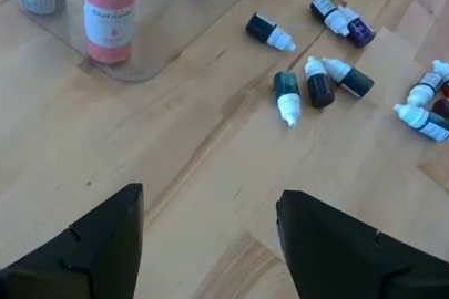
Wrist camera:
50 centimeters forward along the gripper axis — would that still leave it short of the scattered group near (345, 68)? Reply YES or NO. NO
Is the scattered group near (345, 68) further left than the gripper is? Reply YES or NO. NO
